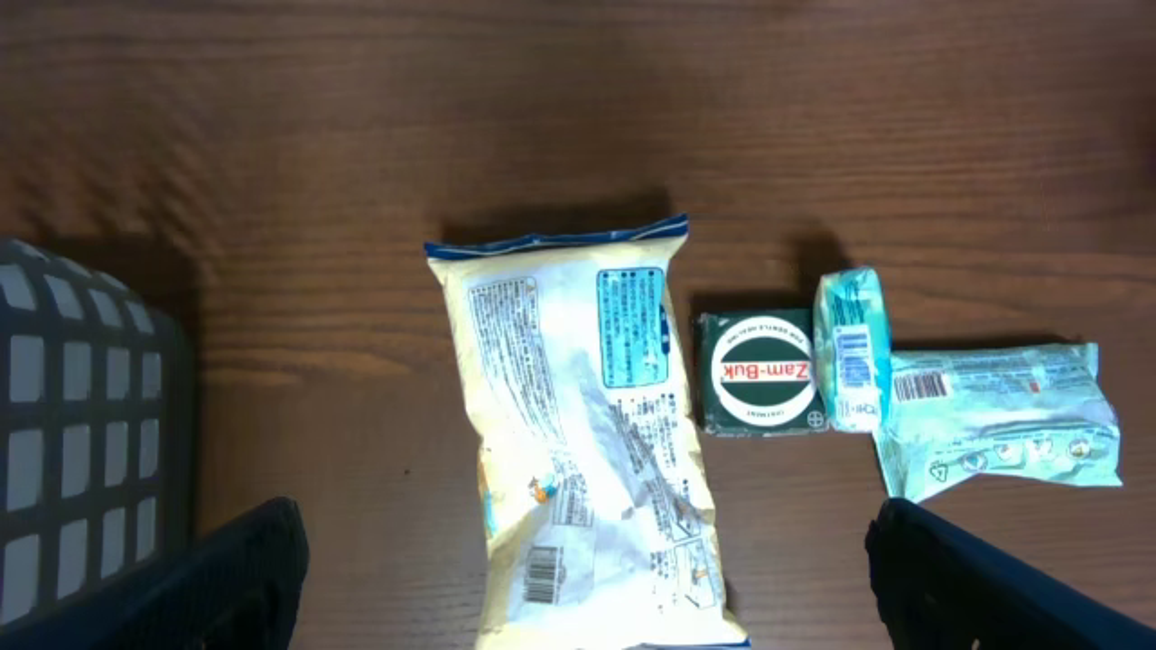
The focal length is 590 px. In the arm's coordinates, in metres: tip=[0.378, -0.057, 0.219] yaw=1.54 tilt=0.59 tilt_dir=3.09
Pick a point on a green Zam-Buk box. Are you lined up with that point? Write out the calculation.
Green Zam-Buk box: pixel (755, 367)
Spot straight below the gripper: (573, 449)
Offset right in the picture ≈ 0.092 m
Offset up in the picture ≈ 0.041 m
Picture right, in the arm's axes = (cos(yaw), sin(yaw)) = (cos(1.54), sin(1.54)) = (0.031, 1.000)
Picture up, in the arm's axes = (-sin(yaw), cos(yaw)) = (-1.000, 0.031)
Move = offset right × picture right + offset up × picture up = 0.092 × (0.031, 1.000) + 0.041 × (-1.000, 0.031) = (-0.038, 0.093) m
Goal = tip + move = (0.378, -0.057) + (-0.038, 0.093) = (0.340, 0.036) m
Distance to move = √((-0.038)² + 0.093²) = 0.100 m
Lined up (within 0.02 m)? 0.100 ≥ 0.02, so no
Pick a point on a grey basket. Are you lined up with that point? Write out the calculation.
Grey basket: pixel (94, 351)
Spot straight below the gripper: (573, 449)
Offset right in the picture ≈ -0.193 m
Offset up in the picture ≈ 0.040 m
Picture right, in the arm's axes = (cos(yaw), sin(yaw)) = (cos(1.54), sin(1.54)) = (0.031, 1.000)
Picture up, in the arm's axes = (-sin(yaw), cos(yaw)) = (-1.000, 0.031)
Move = offset right × picture right + offset up × picture up = -0.193 × (0.031, 1.000) + 0.040 × (-1.000, 0.031) = (-0.046, -0.192) m
Goal = tip + move = (0.378, -0.057) + (-0.046, -0.192) = (0.332, -0.249) m
Distance to move = √((-0.046)² + (-0.192)²) = 0.197 m
Lined up (within 0.02 m)? 0.197 ≥ 0.02, so no
